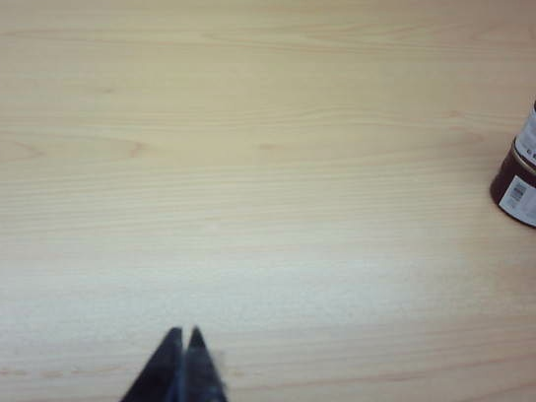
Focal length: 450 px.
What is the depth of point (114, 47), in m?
0.449
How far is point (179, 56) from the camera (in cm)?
43.9
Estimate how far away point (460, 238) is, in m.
0.269
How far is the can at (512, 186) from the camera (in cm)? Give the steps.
Actual span ≈ 4.5 cm
Opposite edges: (512, 144), (512, 217)
Span in pixels = 217 - 144 = 73 px
Distance = focal length · actual span / span in pixels = 450 · 4.5 / 73 = 27.7 cm
